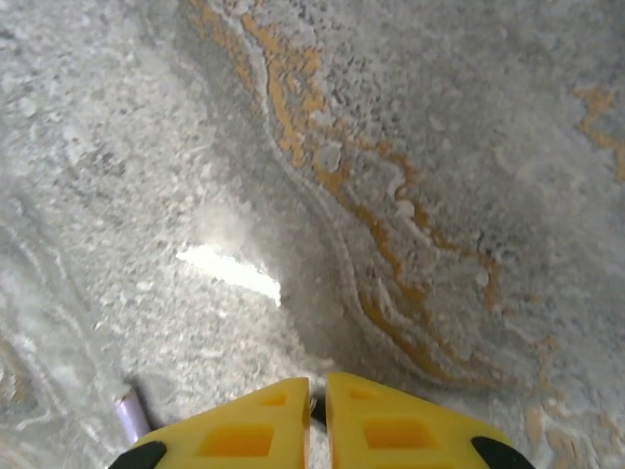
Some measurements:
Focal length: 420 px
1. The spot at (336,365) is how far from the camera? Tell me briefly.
Approximately 9.8cm.
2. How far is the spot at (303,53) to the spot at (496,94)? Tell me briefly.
3.3cm
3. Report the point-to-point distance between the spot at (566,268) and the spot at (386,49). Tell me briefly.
Best guess: 5.1cm.
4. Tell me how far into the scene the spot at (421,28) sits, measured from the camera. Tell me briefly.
Approximately 6.7cm.
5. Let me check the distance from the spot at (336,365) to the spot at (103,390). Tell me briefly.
About 7.1cm, straight-line.
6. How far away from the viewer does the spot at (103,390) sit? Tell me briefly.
It's about 12.0cm away.
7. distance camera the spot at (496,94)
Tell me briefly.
I'd estimate 6.8cm.
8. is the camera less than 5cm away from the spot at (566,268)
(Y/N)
N
